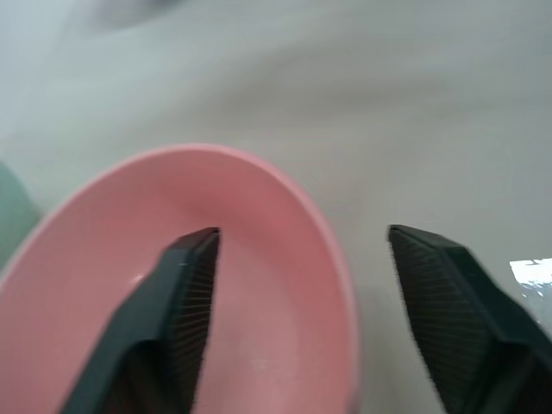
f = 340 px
Input: If you measured from the camera, how much farther would the point at (428,241) be than the point at (166,316)? Round it.
Output: 2 centimeters
Input: Is the point at (128,301) nearer to the camera than the point at (398,257), or the other way round?
a. the point at (128,301)
b. the point at (398,257)
Output: a
Input: Depth to the point at (182,319), please.
a. 1 centimeter
b. 4 centimeters
c. 6 centimeters
d. 2 centimeters
Output: c
Input: Depth of the point at (180,285) from the viewer? Round it.
Output: 7 centimeters
Input: Let me know the depth of the point at (423,260).
a. 8 centimeters
b. 13 centimeters
c. 22 centimeters
d. 37 centimeters
Output: a
Input: Estimate the true distance between the point at (428,241) and the point at (166,316).
a. 6 centimeters
b. 24 centimeters
c. 12 centimeters
d. 46 centimeters
Output: a
